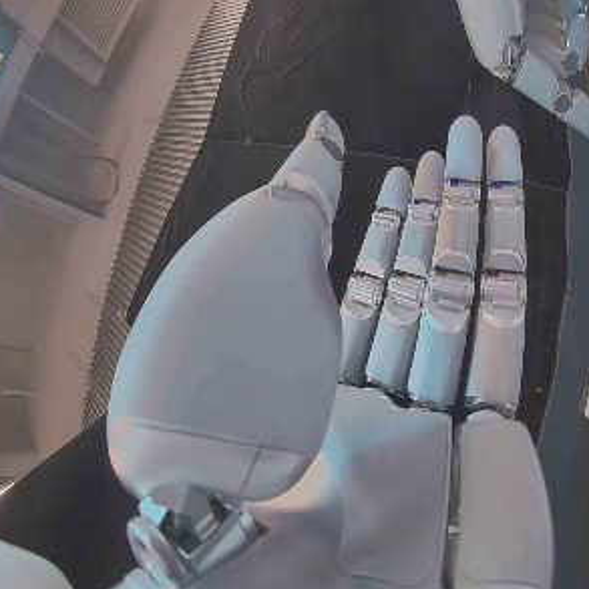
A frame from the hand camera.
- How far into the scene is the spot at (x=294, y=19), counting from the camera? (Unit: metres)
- ~0.893 metres
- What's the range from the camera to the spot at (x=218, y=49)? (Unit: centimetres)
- ~110.8 centimetres
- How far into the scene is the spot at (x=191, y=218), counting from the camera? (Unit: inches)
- ~39.8 inches
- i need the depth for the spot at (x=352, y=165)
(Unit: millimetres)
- ~734 millimetres
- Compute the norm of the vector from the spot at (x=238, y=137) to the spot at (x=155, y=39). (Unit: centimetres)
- ~120.1 centimetres
